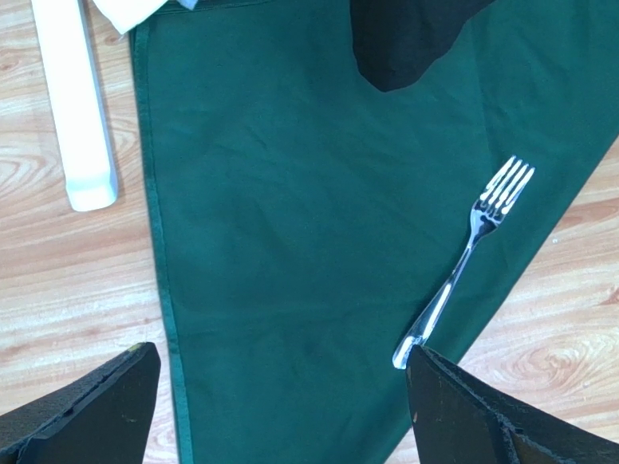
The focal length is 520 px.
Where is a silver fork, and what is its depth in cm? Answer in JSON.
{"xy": [495, 202], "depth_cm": 36.8}
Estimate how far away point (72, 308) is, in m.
0.356
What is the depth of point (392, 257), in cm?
36.4
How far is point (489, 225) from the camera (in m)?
0.367
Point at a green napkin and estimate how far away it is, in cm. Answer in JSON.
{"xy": [318, 176], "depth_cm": 36.4}
